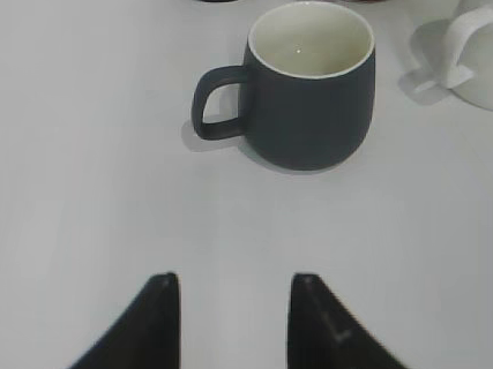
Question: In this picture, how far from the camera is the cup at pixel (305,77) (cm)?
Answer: 31.6 centimeters.

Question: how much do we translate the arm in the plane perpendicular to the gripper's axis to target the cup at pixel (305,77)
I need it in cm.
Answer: 4.4 centimeters right, 0.7 centimeters up.

